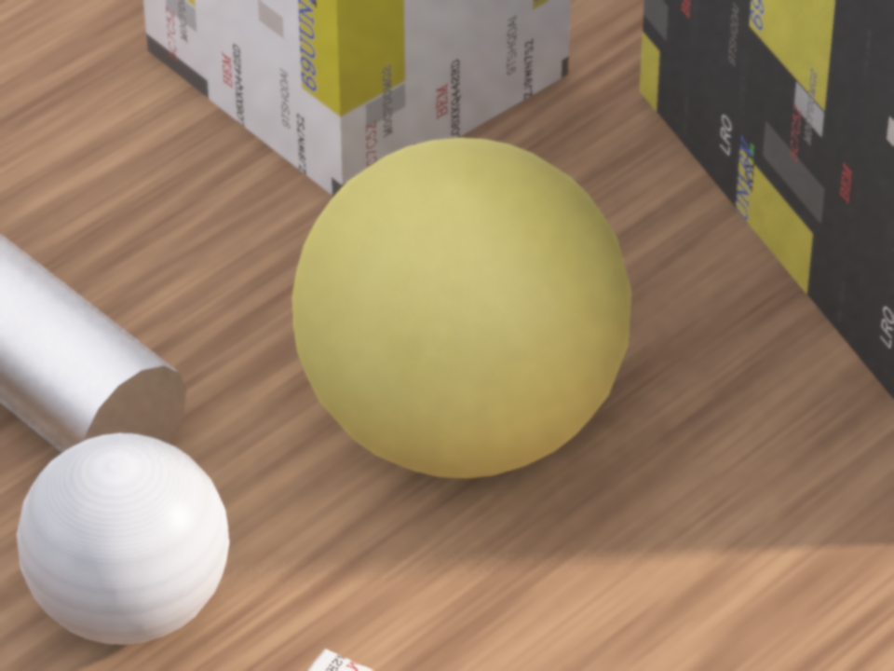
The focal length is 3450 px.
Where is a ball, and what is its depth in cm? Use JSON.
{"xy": [122, 539], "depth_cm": 63.4}
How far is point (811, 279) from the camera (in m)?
0.72
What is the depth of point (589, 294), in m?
0.66
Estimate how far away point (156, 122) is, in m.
0.77
